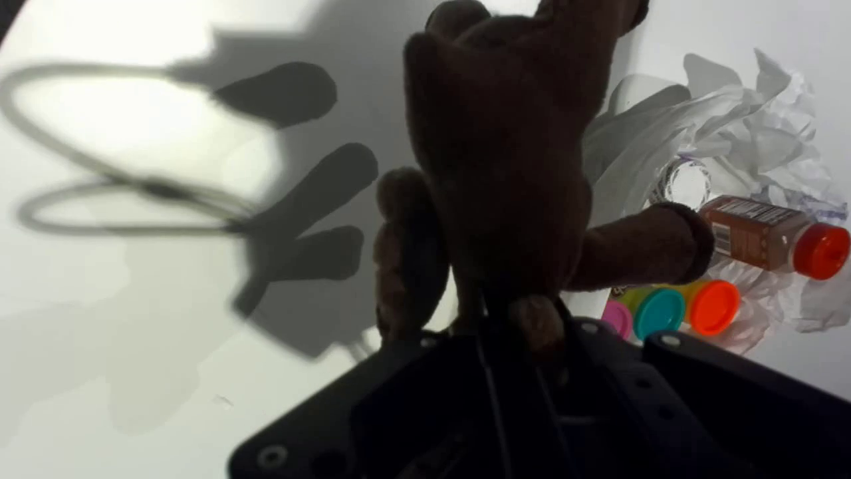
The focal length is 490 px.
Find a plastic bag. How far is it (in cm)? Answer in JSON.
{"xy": [742, 128], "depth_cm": 34.9}
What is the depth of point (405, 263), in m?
0.139
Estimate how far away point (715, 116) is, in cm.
32.9
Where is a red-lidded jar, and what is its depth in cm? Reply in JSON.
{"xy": [769, 237], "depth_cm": 39.9}
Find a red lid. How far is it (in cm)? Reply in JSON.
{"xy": [822, 247], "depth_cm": 37.4}
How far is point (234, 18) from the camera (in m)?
0.280
